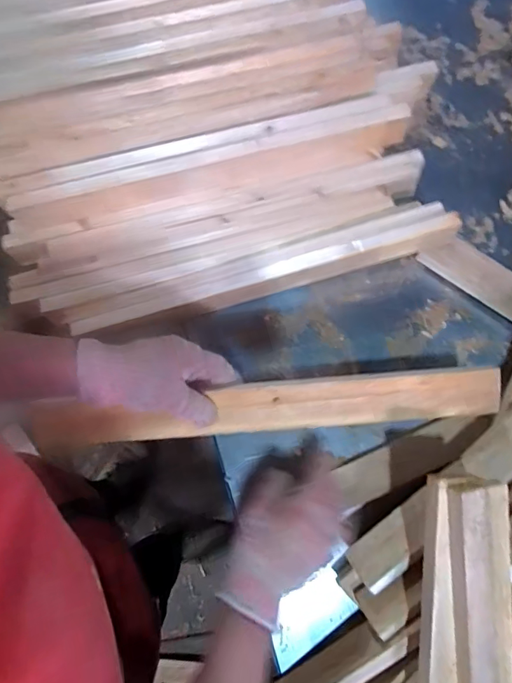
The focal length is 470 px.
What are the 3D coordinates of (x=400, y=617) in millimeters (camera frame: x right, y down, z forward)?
(154, 295, 463)

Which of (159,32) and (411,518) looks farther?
(159,32)

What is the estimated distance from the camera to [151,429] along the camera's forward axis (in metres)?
0.501

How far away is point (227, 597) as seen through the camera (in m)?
0.397

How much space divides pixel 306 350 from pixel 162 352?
8.55 inches

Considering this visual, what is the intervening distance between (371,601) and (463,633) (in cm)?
11.1

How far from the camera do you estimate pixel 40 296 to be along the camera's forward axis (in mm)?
613

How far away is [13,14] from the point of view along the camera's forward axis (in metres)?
0.671

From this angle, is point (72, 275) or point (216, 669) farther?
point (72, 275)

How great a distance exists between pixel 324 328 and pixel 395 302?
0.342ft

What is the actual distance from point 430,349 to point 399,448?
138 mm

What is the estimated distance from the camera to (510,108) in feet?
2.355

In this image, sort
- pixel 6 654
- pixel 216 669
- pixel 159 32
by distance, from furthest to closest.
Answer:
pixel 159 32 > pixel 216 669 > pixel 6 654

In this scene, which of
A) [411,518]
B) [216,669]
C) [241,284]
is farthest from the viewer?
[241,284]

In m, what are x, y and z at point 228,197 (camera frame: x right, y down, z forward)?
(-0.033, -0.180, 0.633)

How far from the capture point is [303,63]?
2.068ft

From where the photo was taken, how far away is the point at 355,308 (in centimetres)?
62.9

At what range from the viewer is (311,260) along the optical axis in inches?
23.14

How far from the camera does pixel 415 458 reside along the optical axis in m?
0.570

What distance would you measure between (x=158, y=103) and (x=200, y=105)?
2.07 inches

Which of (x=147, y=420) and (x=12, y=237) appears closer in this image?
(x=147, y=420)

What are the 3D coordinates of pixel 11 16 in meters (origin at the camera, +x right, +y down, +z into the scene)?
(-0.313, -0.413, 0.670)

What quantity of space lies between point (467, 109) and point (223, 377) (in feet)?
1.863
